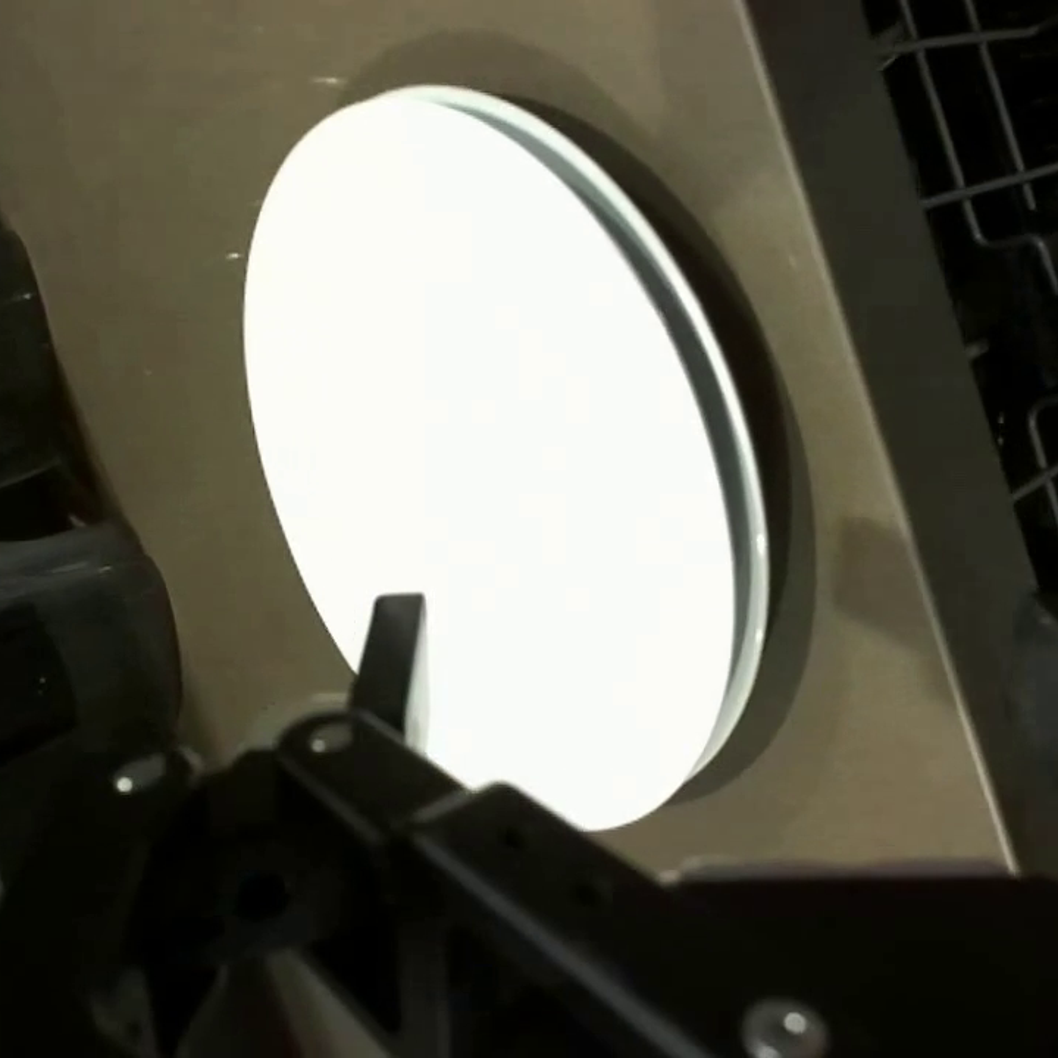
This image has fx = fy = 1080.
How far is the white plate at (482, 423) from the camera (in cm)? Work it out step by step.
Physical size ≈ 19.2 cm
Opposite edges: (363, 103), (618, 824)
Size in pixels = √((618 − 363)² + (824 − 103)²) = 765 px
Depth = focal length × physical size / size in pixels = 1080 × 19.2 / 765 = 27.1 cm
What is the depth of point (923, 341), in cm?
22.7
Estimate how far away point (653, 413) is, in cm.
22.9
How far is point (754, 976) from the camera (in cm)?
7.3
